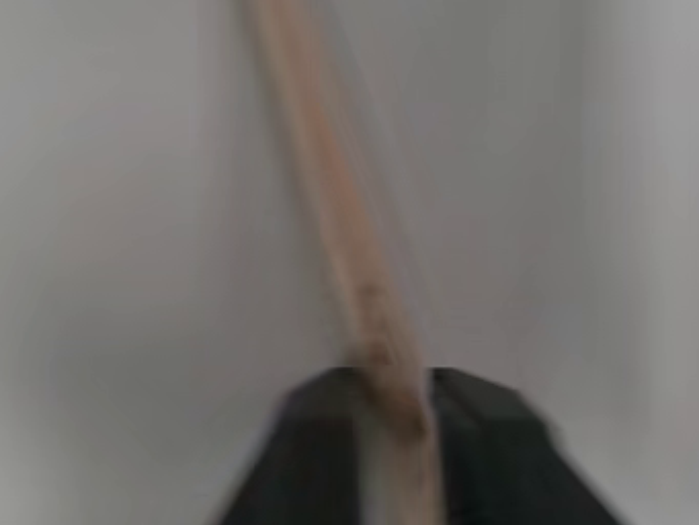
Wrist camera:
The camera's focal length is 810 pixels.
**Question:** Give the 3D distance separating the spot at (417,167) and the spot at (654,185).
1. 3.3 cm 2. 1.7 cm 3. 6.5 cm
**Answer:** 1

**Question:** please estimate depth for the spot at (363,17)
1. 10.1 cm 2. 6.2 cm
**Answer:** 1

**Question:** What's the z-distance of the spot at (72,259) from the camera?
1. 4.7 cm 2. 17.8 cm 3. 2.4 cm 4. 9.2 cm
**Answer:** 4

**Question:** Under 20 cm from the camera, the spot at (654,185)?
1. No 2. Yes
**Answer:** 2

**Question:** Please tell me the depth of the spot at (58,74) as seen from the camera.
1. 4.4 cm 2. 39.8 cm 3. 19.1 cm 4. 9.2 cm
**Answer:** 4

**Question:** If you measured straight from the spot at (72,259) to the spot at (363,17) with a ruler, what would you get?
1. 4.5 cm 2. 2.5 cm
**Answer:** 1

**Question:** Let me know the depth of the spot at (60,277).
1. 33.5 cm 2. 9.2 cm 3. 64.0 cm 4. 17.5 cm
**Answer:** 2

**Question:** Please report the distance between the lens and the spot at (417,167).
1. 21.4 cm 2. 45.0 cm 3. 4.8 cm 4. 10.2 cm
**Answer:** 4

